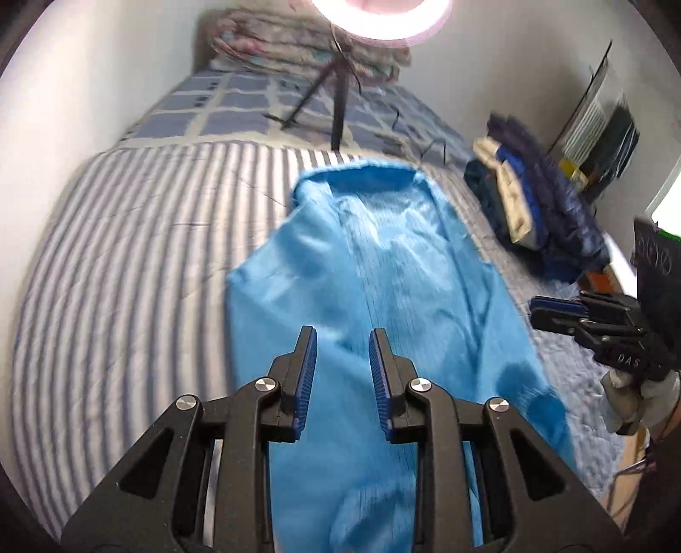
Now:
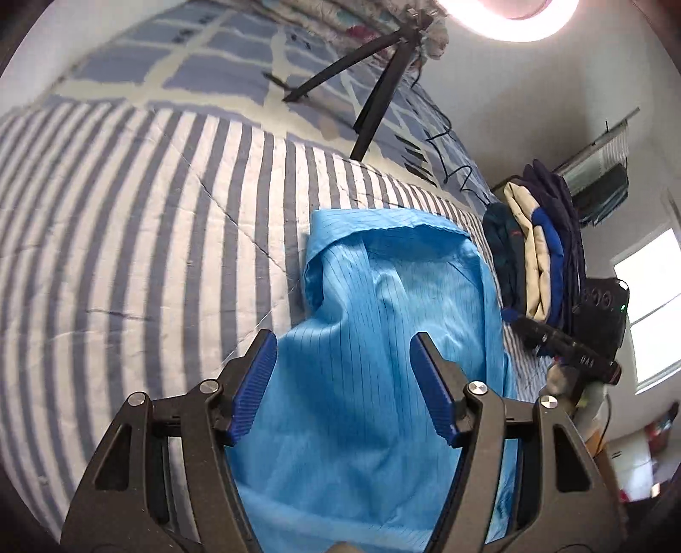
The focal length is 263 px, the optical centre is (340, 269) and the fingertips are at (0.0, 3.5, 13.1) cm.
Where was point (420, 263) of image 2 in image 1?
[381, 193]
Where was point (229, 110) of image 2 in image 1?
[245, 140]
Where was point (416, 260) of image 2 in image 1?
[377, 191]
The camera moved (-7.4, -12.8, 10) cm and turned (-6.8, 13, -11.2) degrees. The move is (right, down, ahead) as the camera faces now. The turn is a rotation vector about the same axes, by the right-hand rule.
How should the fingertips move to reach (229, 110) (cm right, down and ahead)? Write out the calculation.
In image 1: (245, 140)
Lens distortion: too large to triangulate
Estimated depth ≈ 18.7 cm
Right of the camera ≈ -9.9 cm
Down from the camera ≈ -14.2 cm
From the fingertips = (right, down, depth) − fingertips = (-9.9, -14.2, 18.7) − (0.0, 3.5, 13.1) = (-9.9, -17.7, 5.6) cm
Is that point where the fingertips would close? no
